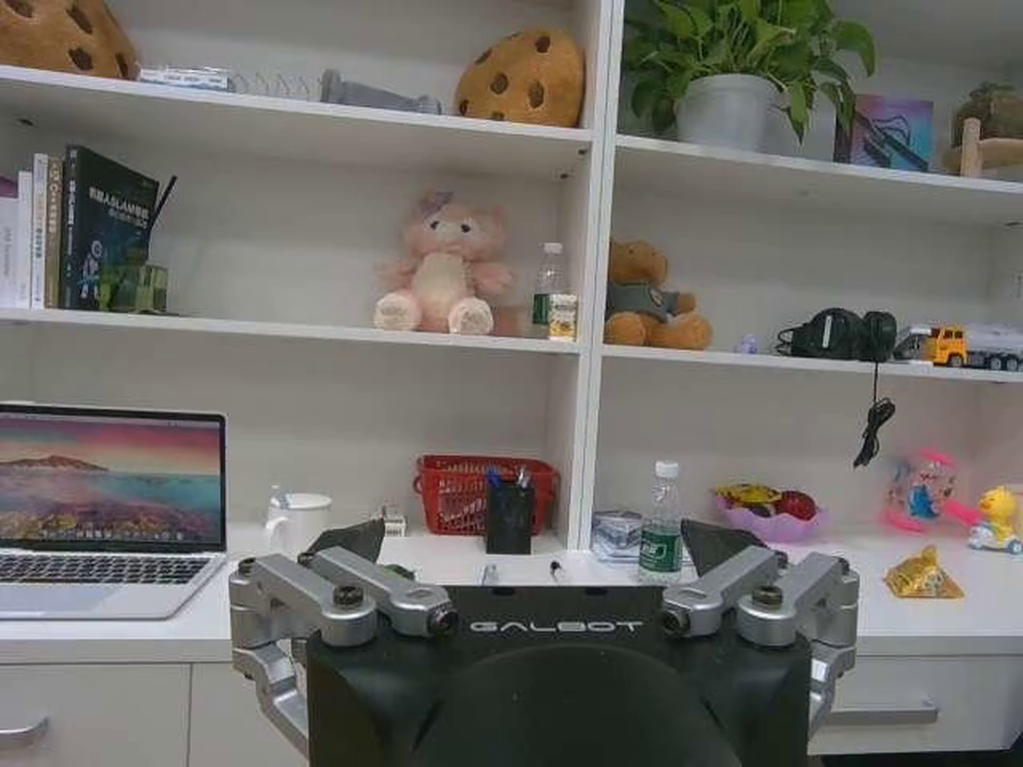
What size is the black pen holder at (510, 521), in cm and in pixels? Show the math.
Actual size ≈ 11.2 cm
Edge pixels: (510, 483), (510, 553)
Apparent size = 553 - 483 = 70 px
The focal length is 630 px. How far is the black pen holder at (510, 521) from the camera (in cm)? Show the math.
Distance = focal length * actual size / apparent size = 630 * 11.2 / 70 = 100.8 cm
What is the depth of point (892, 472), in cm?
138.4
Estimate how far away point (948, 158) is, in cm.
125.8
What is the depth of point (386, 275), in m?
1.11
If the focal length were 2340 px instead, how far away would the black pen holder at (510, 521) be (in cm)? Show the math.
Distance = focal length * actual size / apparent size = 2340 * 11.2 / 70 = 374.4 cm
